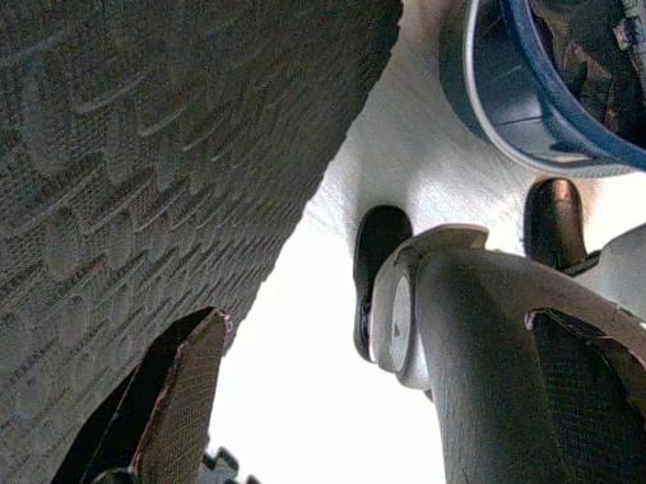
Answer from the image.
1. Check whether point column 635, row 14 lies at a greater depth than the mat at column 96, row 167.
Yes
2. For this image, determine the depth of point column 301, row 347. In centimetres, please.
66.2 centimetres
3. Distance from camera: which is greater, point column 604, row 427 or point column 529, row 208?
Point column 529, row 208
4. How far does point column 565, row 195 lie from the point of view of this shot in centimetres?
62.0 centimetres
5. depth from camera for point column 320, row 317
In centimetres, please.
65.4 centimetres
